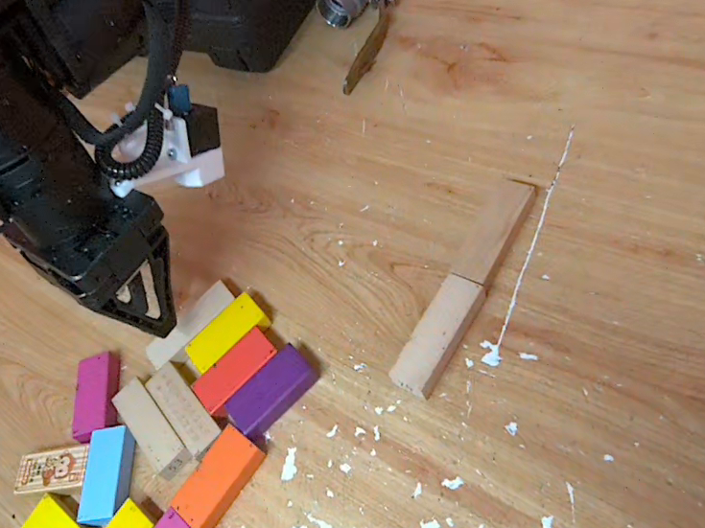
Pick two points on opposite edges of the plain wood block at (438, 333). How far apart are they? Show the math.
Physical size ≈ 7.6 cm
Edge pixels: (406, 388), (470, 281)
Size in pixels = √((470 − 406)² + (388 − 281)²) = 125 px
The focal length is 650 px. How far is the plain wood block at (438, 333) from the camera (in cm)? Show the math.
Distance from the camera = focal length × physical size / size in pixels = 650 × 7.6 / 125 = 39.5 cm
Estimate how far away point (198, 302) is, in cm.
50.3
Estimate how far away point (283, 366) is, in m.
0.43
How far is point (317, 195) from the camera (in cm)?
51.3
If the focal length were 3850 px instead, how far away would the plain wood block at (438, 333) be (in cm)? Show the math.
Distance from the camera = focal length × physical size / size in pixels = 3850 × 7.6 / 125 = 234.1 cm
